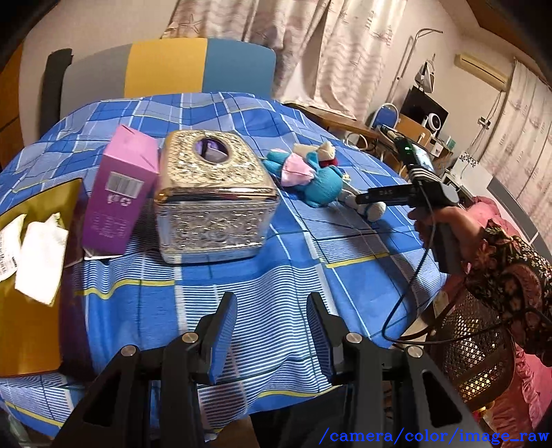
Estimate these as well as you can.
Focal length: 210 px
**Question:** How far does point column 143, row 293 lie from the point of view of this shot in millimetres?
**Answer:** 176 millimetres

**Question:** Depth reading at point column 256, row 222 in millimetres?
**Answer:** 210 millimetres

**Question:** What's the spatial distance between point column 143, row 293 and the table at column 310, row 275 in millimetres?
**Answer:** 185 millimetres

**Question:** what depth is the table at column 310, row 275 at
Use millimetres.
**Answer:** 244 millimetres

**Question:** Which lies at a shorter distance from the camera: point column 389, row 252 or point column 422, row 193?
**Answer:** point column 422, row 193

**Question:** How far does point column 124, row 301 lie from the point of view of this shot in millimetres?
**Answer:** 163 millimetres

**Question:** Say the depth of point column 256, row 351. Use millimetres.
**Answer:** 161 millimetres

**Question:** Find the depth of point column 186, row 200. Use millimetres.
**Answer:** 164 millimetres

